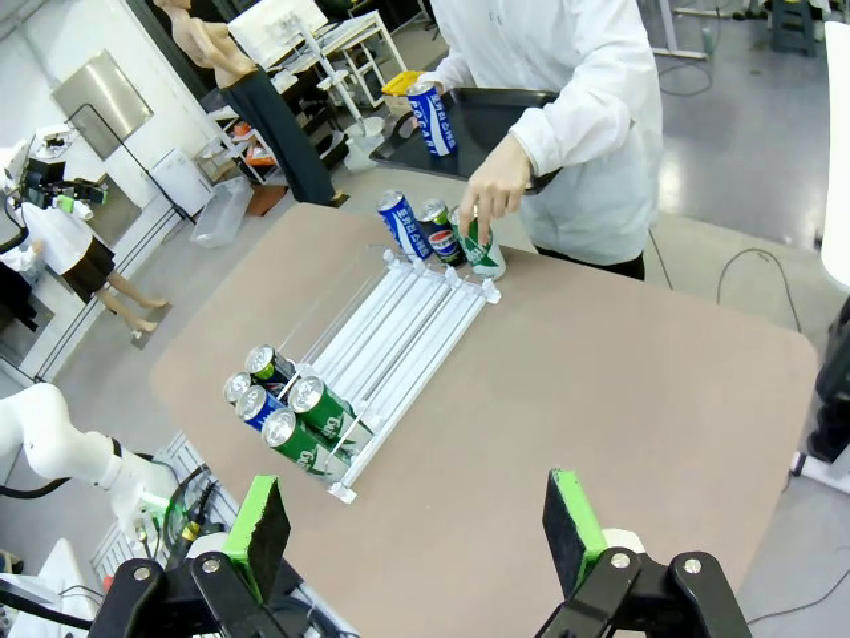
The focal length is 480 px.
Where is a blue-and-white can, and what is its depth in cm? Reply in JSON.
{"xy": [393, 206], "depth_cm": 76.9}
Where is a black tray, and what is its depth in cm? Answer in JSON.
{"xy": [482, 113], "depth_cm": 83.9}
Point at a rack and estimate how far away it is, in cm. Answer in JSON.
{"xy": [381, 348], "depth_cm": 76.0}
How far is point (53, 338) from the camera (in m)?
3.400
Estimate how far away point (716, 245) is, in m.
1.636
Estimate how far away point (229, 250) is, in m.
3.232
